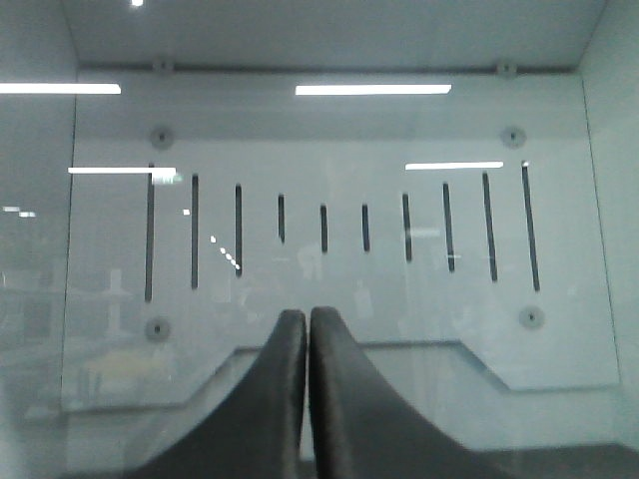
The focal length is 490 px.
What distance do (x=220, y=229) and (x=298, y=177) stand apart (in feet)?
0.715

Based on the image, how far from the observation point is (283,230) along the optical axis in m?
1.129

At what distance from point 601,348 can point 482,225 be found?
38.8cm

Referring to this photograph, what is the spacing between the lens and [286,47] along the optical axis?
42.62 inches

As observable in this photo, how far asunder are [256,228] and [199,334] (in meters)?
0.266

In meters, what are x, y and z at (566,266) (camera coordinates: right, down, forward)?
(0.617, 0.109, 1.158)

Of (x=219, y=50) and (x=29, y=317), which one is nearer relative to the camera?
(x=29, y=317)

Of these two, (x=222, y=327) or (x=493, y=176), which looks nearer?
(x=222, y=327)

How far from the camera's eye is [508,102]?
1230 mm

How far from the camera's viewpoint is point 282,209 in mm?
1137

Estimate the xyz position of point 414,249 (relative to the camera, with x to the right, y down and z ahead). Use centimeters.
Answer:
(25.6, 6.9, 114.1)

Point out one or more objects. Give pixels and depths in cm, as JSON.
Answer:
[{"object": "slotted back panel", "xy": [339, 170], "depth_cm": 116.3}]

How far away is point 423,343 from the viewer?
111.0cm

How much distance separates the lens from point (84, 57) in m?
1.109

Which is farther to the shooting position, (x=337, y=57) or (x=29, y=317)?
(x=337, y=57)

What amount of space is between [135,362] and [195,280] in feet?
0.689

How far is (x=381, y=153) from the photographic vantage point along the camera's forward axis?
1.180m

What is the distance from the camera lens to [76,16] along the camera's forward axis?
93.6cm
